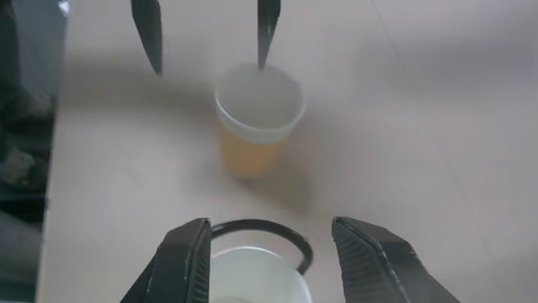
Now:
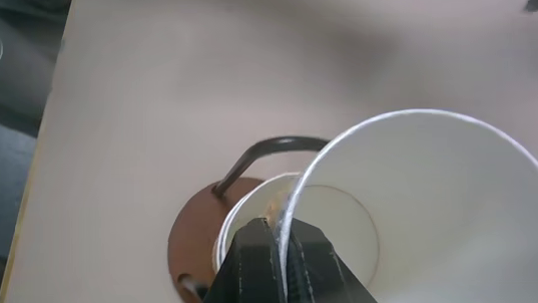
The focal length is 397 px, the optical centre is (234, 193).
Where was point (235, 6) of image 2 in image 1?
[172, 146]
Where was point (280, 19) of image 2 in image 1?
[210, 145]
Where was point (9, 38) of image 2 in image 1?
[0, 222]
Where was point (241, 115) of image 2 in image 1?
hidden
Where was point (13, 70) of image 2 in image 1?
[6, 248]
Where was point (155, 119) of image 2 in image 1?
[127, 251]
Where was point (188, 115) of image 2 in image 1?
[154, 240]
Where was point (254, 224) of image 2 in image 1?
on the gripper
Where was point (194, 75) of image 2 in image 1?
[152, 207]
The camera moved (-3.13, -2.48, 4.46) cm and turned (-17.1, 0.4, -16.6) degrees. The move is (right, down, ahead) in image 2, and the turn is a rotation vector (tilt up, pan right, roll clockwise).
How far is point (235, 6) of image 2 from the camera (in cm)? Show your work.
In image 1: (172, 146)
Lens distortion: small
With the camera's turn undone = (172, 146) rotated by (17.1, -0.4, 16.6) degrees = (199, 1)
Shift in x = 199 − 235 = -36 px
Pixels from centre = 199 − 234 = -35 px
Depth = (focal length × move right − pixels from centre × move ahead) / shift = (397 × (-3.13) − (-35) × 4.46) / (-36) = (-1242.61 − (-156.1)) / (-36) = -1086.51 / (-36) = 30.2 cm
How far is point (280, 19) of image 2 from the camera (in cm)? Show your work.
In image 1: (210, 145)
Lens distortion: small
With the camera's turn undone = (210, 145) rotated by (17.1, -0.4, 16.6) degrees = (239, 12)
Shift in x = 239 − 280 = -41 px
Pixels from centre = 239 − 234 = 5 px
Depth = (focal length × move right − pixels from centre × move ahead) / shift = (397 × (-3.13) − 5 × 4.46) / (-41) = (-1242.61 − 22.3) / (-41) = -1264.91 / (-41) = 30.9 cm
